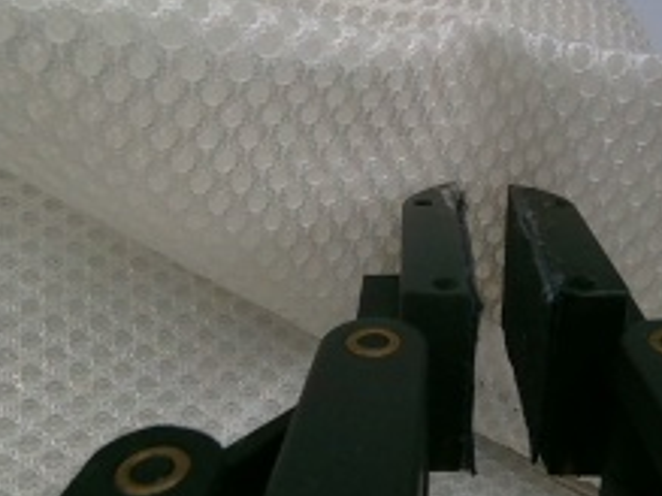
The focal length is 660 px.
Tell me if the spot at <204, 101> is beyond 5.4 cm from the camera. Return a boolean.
true

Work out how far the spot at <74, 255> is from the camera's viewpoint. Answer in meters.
0.113 m

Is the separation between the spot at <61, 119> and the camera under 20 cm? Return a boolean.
true

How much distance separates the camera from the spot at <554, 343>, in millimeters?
72 mm

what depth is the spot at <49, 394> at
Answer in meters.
0.116 m

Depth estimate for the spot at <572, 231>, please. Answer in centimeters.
8.6 cm

